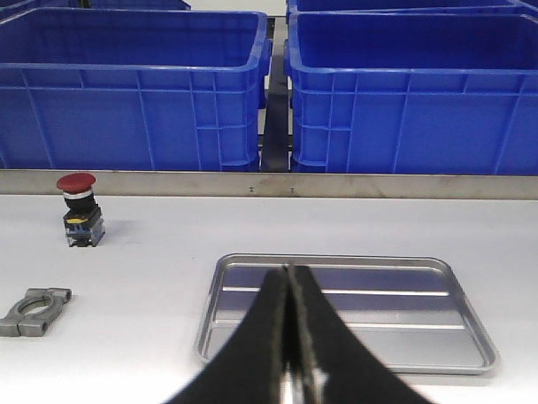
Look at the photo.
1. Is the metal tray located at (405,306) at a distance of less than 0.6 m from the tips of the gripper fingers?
Yep
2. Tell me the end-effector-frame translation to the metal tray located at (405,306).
0.110 m right, 0.177 m down, 0.239 m forward
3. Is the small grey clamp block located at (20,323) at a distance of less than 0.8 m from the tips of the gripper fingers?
Yep
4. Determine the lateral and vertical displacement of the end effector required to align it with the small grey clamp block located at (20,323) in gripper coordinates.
0.220 m left, 0.167 m down
